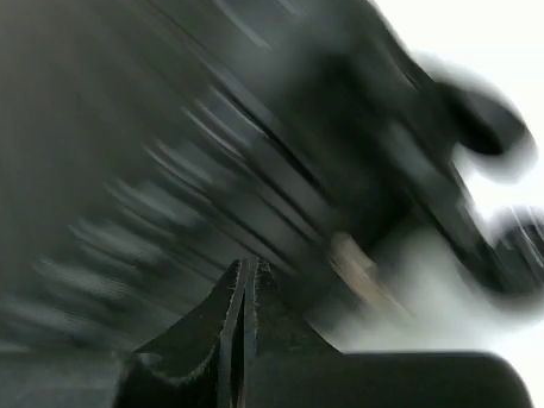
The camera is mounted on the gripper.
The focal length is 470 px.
<question>need distance the spot at pixel <426, 284> to the spot at pixel <398, 324>
(Unit: mm)</question>
<answer>34mm</answer>
<question>What's the as-the-crow-flies distance from the spot at pixel <226, 349> to the spot at pixel <368, 39> in mm?</question>
<answer>162mm</answer>
<question>Checking: how far is the spot at pixel <454, 312> from my camera right now in mm?</question>
<answer>312mm</answer>
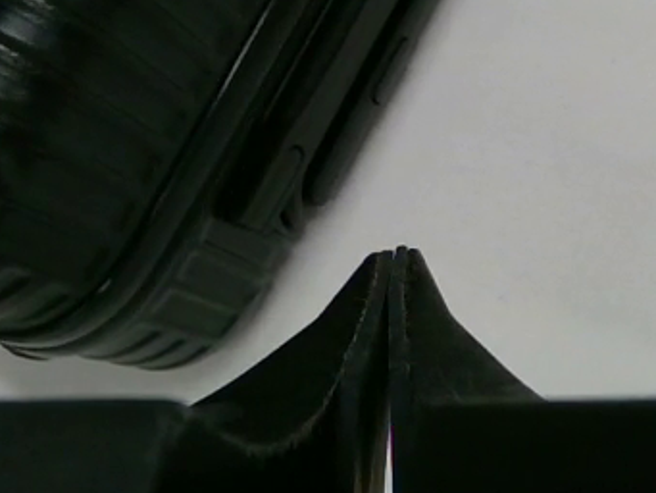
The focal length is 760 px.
<question>need distance the spot at pixel <18, 228> to the spot at pixel <583, 31>
(Unit: mm)</question>
<answer>281mm</answer>
<question>What's the as-the-crow-flies distance from the spot at pixel <231, 0> to the spot at pixel <112, 37> in mm?</question>
<answer>52mm</answer>
<question>Checking: how far is the spot at pixel <18, 228> from my camera right now in mm?</question>
<answer>271mm</answer>
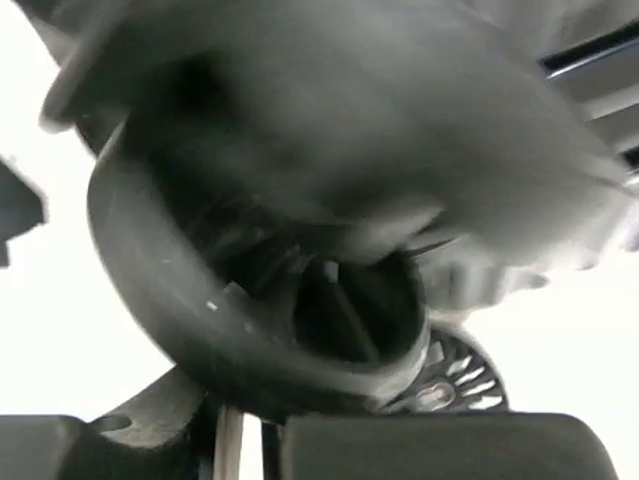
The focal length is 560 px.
<question>need distance the spot at pixel <174, 9> to the spot at pixel <422, 31>
(Unit: mm)</question>
<answer>40mm</answer>
<question>What's the as-the-crow-flies distance from the spot at pixel <340, 77> to the spot at pixel <583, 438> in mm?</question>
<answer>69mm</answer>
<question>Checking: how far is the spot at pixel <374, 51> from my camera right now in mm?</question>
<answer>89mm</answer>
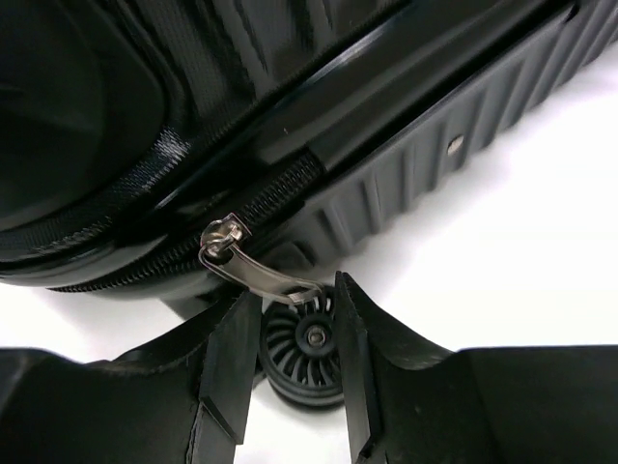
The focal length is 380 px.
<question>need distance the spot at pixel <159, 182> to the spot at pixel <384, 118>
(Unit: mm)</question>
<answer>73mm</answer>
<question>What's the as-the-crow-flies distance from the spot at pixel <386, 204> to the spot at pixel <383, 231> in mm?</question>
<answer>47mm</answer>
<question>Checking: how far is the spot at pixel <386, 204> from my camera right now in mm?</question>
<answer>177mm</answer>
